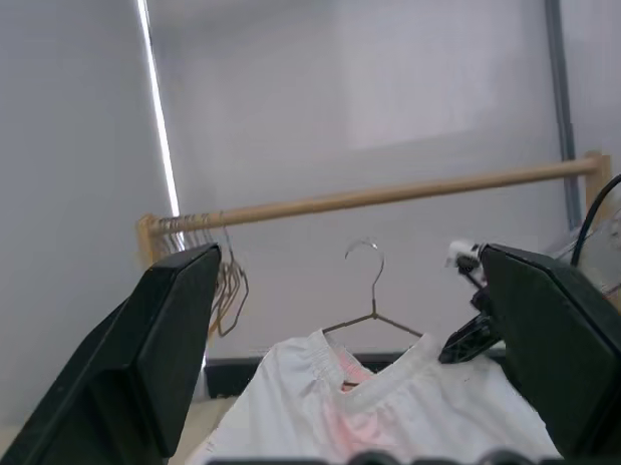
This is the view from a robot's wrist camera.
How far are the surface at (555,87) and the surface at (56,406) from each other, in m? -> 1.12
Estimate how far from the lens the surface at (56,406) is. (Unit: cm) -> 6
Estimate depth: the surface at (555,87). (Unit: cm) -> 92
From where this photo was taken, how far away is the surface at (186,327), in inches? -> 3
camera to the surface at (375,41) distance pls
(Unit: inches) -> 39
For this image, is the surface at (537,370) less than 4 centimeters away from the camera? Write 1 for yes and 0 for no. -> 0
